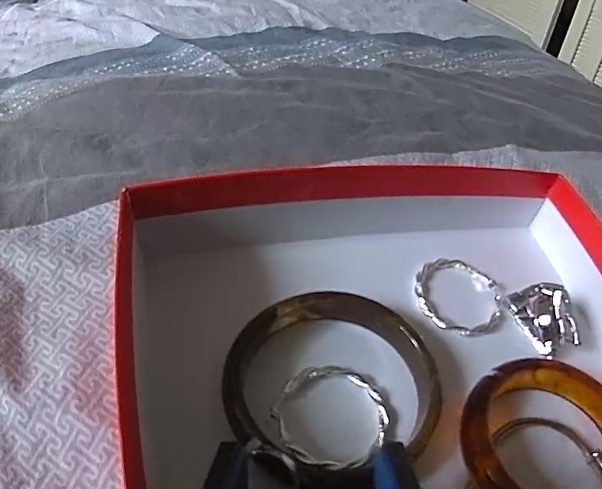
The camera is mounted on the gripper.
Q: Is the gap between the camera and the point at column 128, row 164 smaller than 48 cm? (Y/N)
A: Y.
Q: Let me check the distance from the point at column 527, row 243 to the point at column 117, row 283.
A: About 195 mm.
